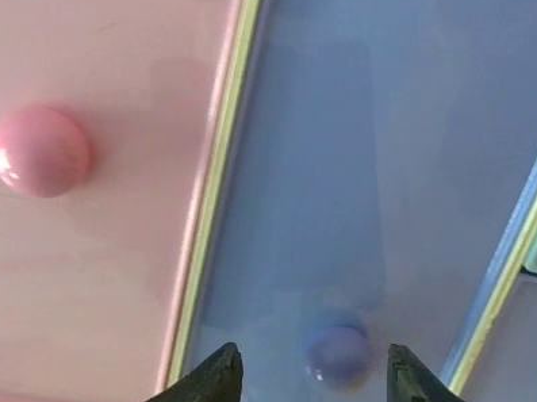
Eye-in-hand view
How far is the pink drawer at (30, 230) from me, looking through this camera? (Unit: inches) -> 5.4 inches
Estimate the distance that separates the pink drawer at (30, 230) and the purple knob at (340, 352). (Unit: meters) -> 0.082 meters
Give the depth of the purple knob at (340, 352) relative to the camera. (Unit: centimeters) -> 15.8 centimeters
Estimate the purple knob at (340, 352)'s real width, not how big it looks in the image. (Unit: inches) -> 0.7 inches
